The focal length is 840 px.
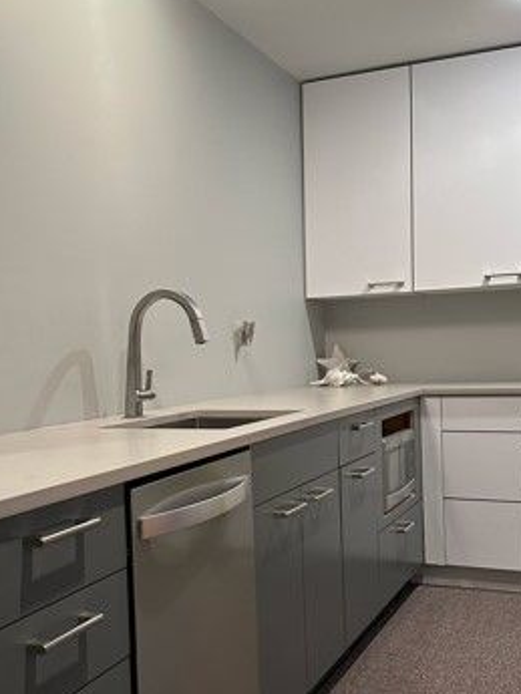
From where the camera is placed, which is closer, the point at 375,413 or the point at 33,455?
the point at 33,455

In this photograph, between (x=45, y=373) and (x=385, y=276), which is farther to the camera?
(x=385, y=276)

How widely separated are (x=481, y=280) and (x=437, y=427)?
0.69 meters

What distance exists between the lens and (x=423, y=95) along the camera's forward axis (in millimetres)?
3772

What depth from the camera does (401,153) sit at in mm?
3805

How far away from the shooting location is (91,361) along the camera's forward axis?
2336 mm

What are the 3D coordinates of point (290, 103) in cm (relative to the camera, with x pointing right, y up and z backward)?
(13, 110, -388)

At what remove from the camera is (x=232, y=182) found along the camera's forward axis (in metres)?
3.27

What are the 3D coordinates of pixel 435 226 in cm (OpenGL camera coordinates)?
(76, 52, -376)

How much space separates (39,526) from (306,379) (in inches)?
114

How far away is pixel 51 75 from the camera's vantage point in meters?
2.21

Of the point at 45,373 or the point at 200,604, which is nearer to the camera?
the point at 200,604

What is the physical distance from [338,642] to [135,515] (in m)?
1.25

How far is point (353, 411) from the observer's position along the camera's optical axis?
102 inches

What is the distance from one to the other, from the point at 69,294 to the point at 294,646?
110cm

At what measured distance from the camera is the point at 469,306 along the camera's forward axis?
13.0 ft

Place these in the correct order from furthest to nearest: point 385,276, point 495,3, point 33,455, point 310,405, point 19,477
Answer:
point 385,276 > point 495,3 > point 310,405 > point 33,455 > point 19,477

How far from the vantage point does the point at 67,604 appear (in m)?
1.19

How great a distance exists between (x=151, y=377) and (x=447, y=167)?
6.14 feet

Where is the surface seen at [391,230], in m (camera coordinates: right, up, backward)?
(0.58, 0.52, -3.83)

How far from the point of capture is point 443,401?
11.4 feet

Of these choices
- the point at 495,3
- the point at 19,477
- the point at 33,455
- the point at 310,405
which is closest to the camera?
the point at 19,477

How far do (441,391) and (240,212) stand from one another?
1.09 meters
